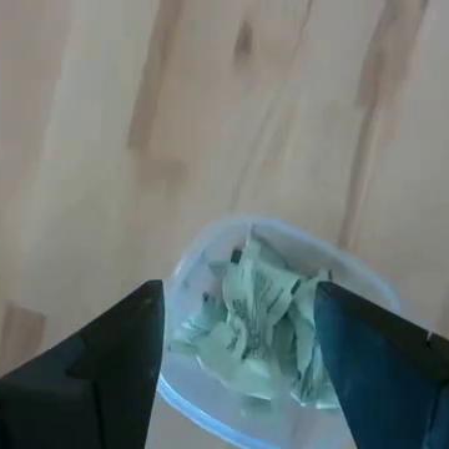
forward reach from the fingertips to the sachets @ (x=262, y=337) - 0.03 m
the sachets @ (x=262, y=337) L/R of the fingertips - Right
